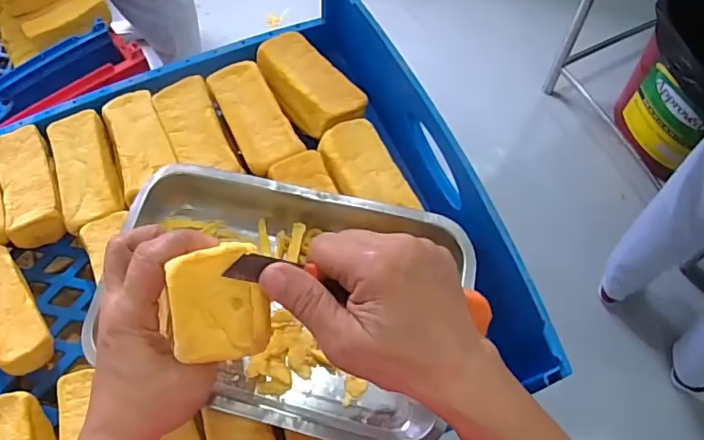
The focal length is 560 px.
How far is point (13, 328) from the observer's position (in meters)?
0.442

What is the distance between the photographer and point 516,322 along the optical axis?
0.468 metres

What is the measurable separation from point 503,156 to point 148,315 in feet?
5.606

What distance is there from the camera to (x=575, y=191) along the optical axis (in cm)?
179.0

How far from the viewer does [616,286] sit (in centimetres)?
150.3

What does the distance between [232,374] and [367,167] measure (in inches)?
9.83

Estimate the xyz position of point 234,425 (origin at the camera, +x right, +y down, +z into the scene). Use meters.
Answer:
(-0.093, 0.169, 0.426)

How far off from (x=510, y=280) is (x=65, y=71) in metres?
0.694

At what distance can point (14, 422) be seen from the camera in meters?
0.405

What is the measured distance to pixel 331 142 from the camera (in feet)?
1.899

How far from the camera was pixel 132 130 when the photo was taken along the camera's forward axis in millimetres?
567

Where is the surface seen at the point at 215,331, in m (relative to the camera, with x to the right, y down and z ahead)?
(-0.075, 0.061, 0.294)

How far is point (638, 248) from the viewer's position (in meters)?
1.471

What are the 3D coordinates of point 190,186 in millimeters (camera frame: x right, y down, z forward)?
(-150, -33, 508)

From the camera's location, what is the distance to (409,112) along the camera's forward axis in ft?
1.893
